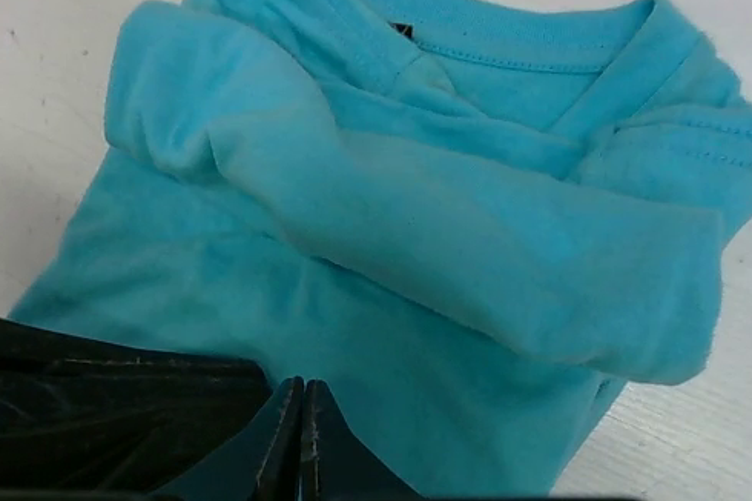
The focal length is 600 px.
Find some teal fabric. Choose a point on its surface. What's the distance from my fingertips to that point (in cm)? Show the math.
Where the fingertips would meet: at (303, 394), depth ≈ 14.9 cm
Teal fabric: at (467, 222), depth ≈ 14.4 cm
Ahead = object depth - fingertip depth = 14.4 - 14.9 = -0.5 cm
Right of the fingertips ≈ 3.9 cm
Down from the fingertips ≈ -4.2 cm
Distance = √(ahead² + right² + down²) = √((-0.5)² + 3.9² + (-4.2)²) = 5.8 cm
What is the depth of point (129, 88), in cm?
17.2
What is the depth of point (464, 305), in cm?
14.1
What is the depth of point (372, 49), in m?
0.208
